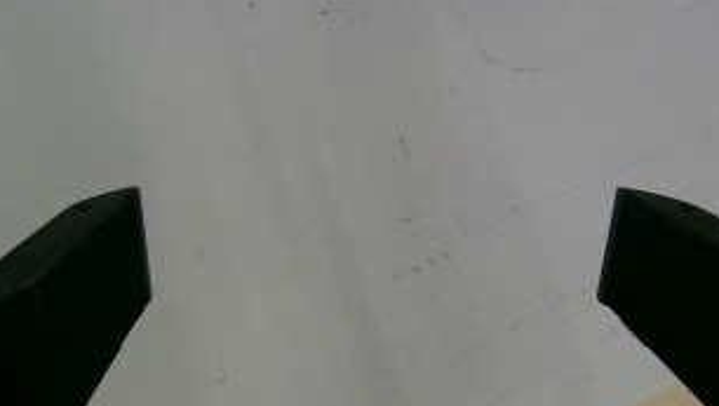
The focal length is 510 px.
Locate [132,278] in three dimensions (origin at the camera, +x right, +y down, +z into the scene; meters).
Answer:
(-0.040, 0.013, 0.088)

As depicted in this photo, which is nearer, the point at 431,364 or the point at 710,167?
the point at 431,364

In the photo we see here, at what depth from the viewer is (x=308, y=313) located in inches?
10.81

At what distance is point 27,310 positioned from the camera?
6.2 centimetres

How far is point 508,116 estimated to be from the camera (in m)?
0.300

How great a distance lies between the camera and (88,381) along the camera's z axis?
0.247 ft

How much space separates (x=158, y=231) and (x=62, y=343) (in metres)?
0.208

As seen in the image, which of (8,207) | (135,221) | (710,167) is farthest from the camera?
(710,167)

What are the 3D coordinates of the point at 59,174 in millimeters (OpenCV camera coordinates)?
(-159, -15, 259)

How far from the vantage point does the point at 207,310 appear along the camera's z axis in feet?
0.875

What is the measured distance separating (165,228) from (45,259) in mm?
208

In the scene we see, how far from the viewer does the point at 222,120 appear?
274 millimetres

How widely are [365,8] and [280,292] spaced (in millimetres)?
168

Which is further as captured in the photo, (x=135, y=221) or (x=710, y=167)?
(x=710, y=167)

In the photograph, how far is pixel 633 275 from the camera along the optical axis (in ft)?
0.315

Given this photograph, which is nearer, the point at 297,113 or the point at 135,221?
the point at 135,221

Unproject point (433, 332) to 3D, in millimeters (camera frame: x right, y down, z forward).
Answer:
(40, 70, 284)

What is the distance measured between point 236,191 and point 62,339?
20.8cm

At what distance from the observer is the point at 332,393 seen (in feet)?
0.897

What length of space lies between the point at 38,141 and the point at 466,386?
0.265 metres

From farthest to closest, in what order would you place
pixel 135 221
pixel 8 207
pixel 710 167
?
1. pixel 710 167
2. pixel 8 207
3. pixel 135 221

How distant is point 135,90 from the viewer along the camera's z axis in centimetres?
26.8

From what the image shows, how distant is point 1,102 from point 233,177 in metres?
0.131
